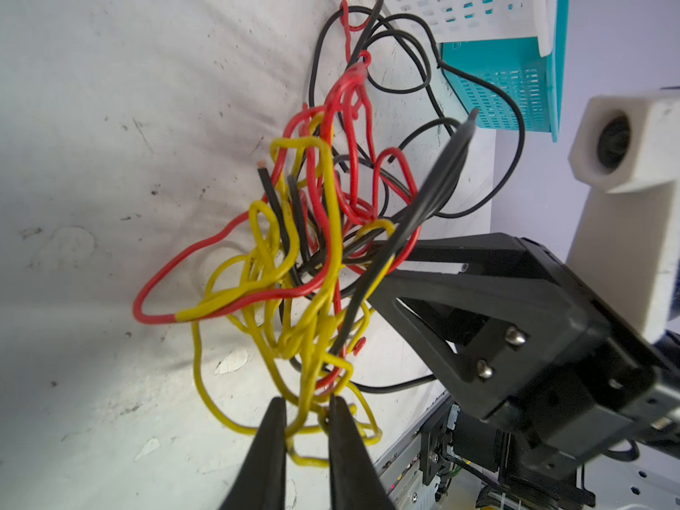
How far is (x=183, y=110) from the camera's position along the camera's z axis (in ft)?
0.369

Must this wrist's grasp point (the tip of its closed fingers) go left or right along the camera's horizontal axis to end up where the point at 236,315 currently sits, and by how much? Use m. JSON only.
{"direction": "left", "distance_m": 0.041}

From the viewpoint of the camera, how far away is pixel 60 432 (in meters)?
0.086

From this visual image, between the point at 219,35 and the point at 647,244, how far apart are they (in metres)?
0.186

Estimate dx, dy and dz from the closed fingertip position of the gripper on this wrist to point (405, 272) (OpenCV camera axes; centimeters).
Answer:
(4.1, -4.2, 4.4)

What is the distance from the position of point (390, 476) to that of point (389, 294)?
0.259 metres

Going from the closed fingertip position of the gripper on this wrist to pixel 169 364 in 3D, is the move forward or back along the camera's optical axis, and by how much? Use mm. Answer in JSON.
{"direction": "forward", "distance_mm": 20}

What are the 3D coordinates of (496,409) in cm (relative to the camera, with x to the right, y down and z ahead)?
(7.0, 6.6, 14.1)

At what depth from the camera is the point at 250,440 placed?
0.151 metres

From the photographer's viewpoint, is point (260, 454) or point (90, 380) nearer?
point (260, 454)

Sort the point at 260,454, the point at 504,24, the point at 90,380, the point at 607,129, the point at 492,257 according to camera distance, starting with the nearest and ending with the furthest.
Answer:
1. the point at 260,454
2. the point at 90,380
3. the point at 607,129
4. the point at 492,257
5. the point at 504,24

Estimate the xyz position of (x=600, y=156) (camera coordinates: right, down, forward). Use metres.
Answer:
(0.105, -0.038, 0.129)

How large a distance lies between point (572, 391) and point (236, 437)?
0.493 ft

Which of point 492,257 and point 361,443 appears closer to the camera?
point 361,443

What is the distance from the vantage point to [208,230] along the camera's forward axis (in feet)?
0.410

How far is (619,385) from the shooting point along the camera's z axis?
0.379 ft

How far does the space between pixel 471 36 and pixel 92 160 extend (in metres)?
0.272

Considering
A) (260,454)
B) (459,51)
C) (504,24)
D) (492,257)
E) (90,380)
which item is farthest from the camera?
(459,51)

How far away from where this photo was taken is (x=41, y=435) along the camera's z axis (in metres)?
0.082

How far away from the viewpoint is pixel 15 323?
0.250 ft

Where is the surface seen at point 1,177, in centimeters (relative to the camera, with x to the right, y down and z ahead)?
(-9.8, -2.1, 7.2)

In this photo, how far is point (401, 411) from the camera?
31.2 centimetres

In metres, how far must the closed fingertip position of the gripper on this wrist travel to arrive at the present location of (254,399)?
0.072

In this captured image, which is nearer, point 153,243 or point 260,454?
point 260,454

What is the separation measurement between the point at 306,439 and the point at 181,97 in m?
0.196

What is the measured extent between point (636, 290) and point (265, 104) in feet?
0.570

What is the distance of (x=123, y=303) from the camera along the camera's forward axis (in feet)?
0.325
